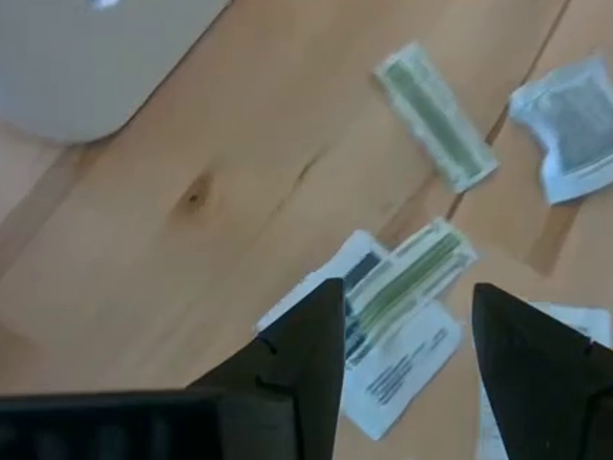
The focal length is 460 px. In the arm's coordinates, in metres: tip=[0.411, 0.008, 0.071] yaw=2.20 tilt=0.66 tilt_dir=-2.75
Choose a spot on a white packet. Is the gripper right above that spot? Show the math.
White packet: pixel (569, 104)
Where the gripper would land: (374, 319)
Gap right in the picture ≈ 0.079 m
Gap up in the picture ≈ 0.086 m
Picture right, in the arm's axes = (cos(yaw), sin(yaw)) = (cos(2.20), sin(2.20)) = (-0.589, 0.808)
Picture up, in the arm's axes = (-sin(yaw), cos(yaw)) = (-0.808, -0.589)
Move = gap right × picture right + gap up × picture up = 0.079 × (-0.589, 0.808) + 0.086 × (-0.808, -0.589) = (-0.116, 0.013) m
Goal = tip + move = (0.411, 0.008) + (-0.116, 0.013) = (0.295, 0.021) m
Length of the move = √((-0.116)² + 0.013²) = 0.117 m
Lined up (within 0.02 m)? 0.117 ≥ 0.02, so no
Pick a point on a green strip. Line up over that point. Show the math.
Green strip: pixel (398, 73)
Where the gripper would land: (374, 319)
Gap right in the picture ≈ 0.009 m
Gap up in the picture ≈ 0.095 m
Picture right, in the arm's axes = (cos(yaw), sin(yaw)) = (cos(2.20), sin(2.20)) = (-0.589, 0.808)
Picture up, in the arm's axes = (-sin(yaw), cos(yaw)) = (-0.808, -0.589)
Move = gap right × picture right + gap up × picture up = 0.009 × (-0.589, 0.808) + 0.095 × (-0.808, -0.589) = (-0.082, -0.049) m
Goal = tip + move = (0.411, 0.008) + (-0.082, -0.049) = (0.329, -0.041) m
Length of the move = √((-0.082)² + (-0.049)²) = 0.096 m
Lined up before moving (within 0.02 m)? 0.096 ≥ 0.02, so no
